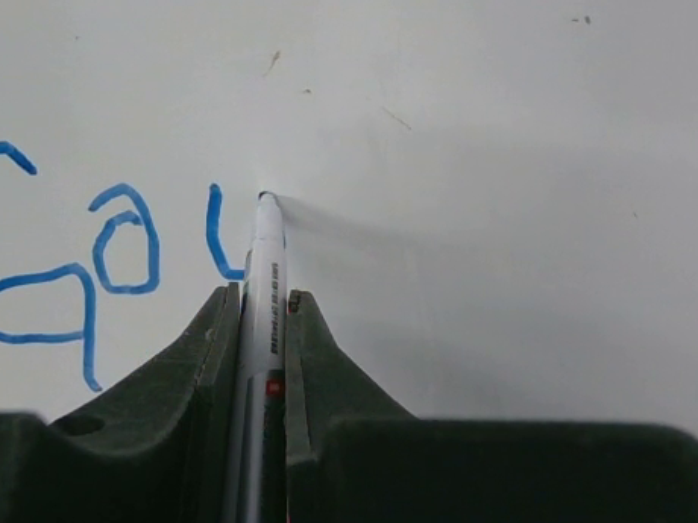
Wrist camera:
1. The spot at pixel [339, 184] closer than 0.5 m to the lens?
Yes.
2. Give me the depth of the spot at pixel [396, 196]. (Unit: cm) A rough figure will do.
20 cm.
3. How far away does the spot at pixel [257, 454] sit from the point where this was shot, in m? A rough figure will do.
0.09 m.
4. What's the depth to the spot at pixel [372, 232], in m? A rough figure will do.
0.20 m.
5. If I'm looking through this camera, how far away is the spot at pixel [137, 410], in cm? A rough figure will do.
8 cm.
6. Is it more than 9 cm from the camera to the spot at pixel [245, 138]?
Yes.
